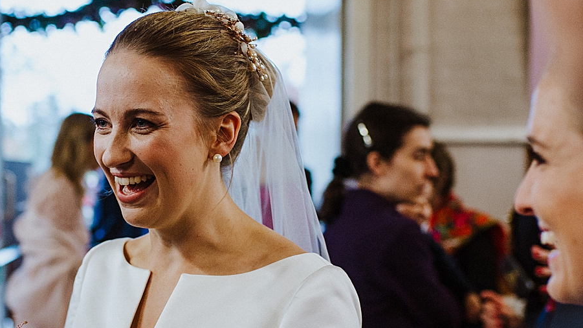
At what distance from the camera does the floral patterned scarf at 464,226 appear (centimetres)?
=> Approximately 280cm.
